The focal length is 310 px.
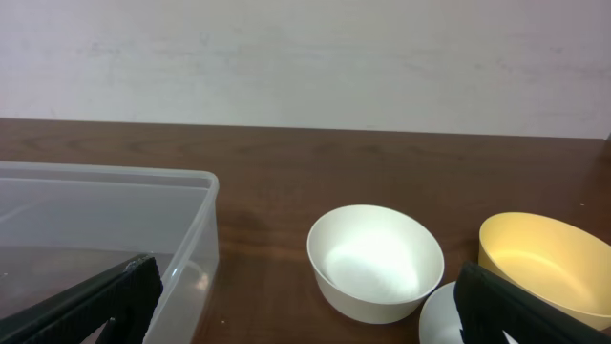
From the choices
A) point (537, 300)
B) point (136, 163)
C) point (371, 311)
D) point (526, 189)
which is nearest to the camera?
point (537, 300)

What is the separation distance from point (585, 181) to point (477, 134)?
6.96 inches

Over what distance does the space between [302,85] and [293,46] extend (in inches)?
2.63

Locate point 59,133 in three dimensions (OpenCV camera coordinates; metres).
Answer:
(-0.459, -0.071, 0.580)

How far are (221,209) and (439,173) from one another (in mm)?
325

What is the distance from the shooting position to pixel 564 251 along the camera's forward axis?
0.311 meters

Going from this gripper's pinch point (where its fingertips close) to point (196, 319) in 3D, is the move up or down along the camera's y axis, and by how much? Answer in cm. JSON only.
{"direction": "down", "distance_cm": 9.2}

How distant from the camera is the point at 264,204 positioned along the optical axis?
40.4 centimetres

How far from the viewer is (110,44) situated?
0.537m

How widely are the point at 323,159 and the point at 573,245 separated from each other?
32.2 cm

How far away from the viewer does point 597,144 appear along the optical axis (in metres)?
0.559

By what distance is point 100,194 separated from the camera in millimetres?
304

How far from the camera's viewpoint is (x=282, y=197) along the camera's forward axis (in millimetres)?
418

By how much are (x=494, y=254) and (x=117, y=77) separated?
2.132 feet

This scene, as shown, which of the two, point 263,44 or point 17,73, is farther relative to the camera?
point 17,73

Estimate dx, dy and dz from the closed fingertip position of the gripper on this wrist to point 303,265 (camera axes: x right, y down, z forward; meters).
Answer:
(0.001, 0.062, 0.225)

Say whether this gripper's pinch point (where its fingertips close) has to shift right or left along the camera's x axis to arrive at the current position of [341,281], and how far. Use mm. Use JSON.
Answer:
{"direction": "right", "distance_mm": 38}

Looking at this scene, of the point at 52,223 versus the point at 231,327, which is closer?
the point at 231,327

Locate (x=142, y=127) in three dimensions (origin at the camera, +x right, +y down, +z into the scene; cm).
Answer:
(-31.2, -8.4, 60.1)

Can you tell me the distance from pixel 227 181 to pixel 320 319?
0.246 m

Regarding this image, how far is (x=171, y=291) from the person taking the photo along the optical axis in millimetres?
181

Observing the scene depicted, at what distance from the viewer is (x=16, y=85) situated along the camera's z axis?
0.594 m

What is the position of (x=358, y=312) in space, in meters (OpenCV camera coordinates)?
(0.045, 0.114, 0.247)

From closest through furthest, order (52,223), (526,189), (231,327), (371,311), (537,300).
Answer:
(537,300)
(371,311)
(231,327)
(52,223)
(526,189)

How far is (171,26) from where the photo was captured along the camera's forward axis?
51.3 centimetres

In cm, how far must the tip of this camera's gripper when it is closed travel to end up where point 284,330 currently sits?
19.3

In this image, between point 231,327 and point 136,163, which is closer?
point 231,327
